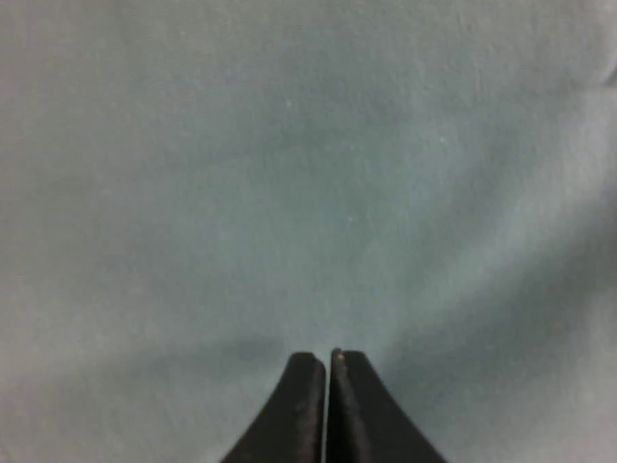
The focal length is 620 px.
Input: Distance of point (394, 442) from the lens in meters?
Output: 0.083 m
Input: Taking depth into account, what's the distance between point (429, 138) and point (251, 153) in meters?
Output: 0.037 m
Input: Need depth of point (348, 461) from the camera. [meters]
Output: 0.088 m
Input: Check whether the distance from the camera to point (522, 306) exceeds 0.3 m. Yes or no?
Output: no
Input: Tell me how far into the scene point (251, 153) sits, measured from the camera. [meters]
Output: 0.131 m
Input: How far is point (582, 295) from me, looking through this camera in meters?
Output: 0.136 m
